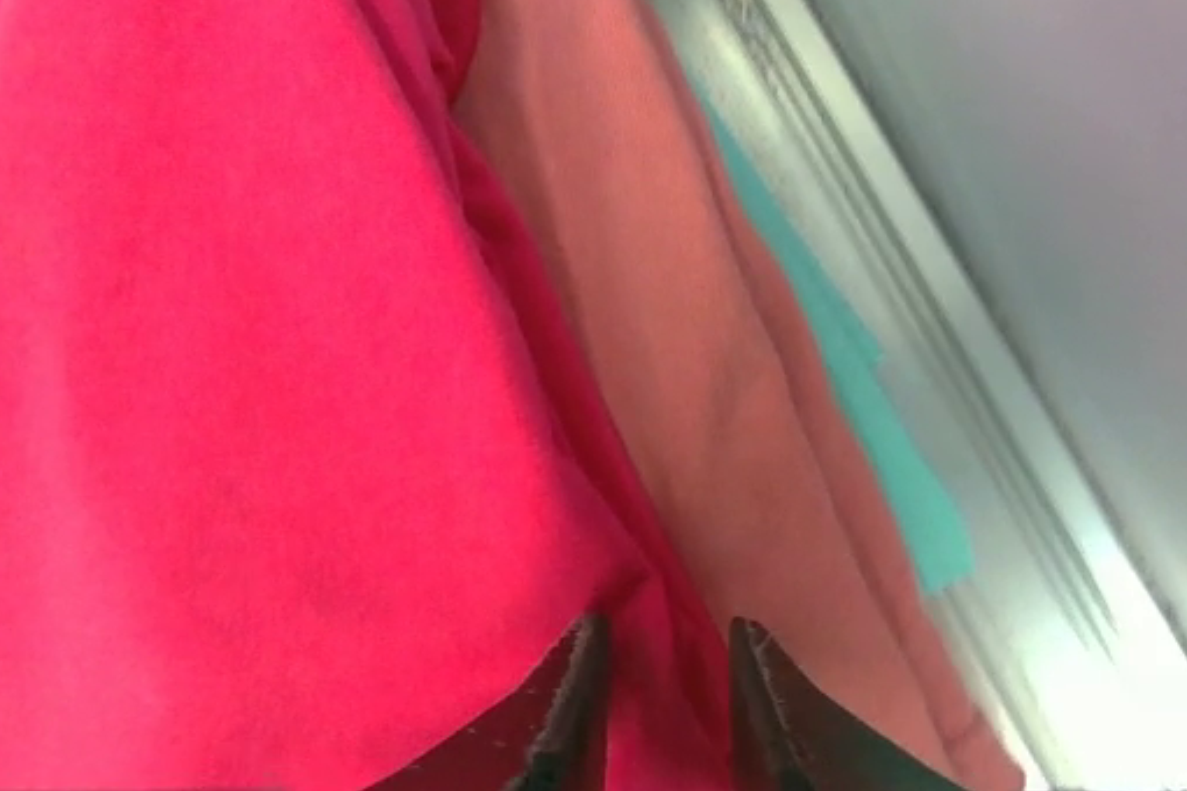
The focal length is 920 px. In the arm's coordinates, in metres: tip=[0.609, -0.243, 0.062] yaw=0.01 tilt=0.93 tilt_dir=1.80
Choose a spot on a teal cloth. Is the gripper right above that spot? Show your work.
Teal cloth: at (929, 517)
Spot straight below the gripper: (671, 645)
Gap right in the image ≈ 0.040 m
Gap up in the image ≈ 0.021 m
Image right, in the arm's axes = (cos(yaw), sin(yaw)) = (cos(0.01), sin(0.01)) = (1.000, 0.010)
Image up, in the arm's axes = (-sin(yaw), cos(yaw)) = (-0.010, 1.000)
Move = gap right · image right + gap up · image up = 0.040 · (1.000, 0.010) + 0.021 · (-0.010, 1.000) = (0.040, 0.021) m
Target = tip + move = (0.609, -0.243) + (0.040, 0.021) = (0.649, -0.222) m
Distance to move = √(0.040² + 0.021²) = 0.045 m
Lined up (within 0.02 m)? 0.045 ≥ 0.02, so no
